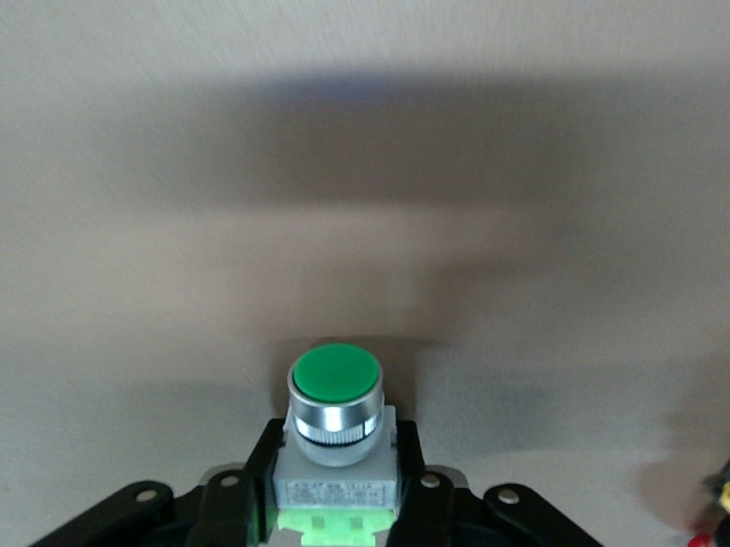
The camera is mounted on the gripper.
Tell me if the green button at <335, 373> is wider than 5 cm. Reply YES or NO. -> NO
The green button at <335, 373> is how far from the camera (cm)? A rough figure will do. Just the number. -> 13
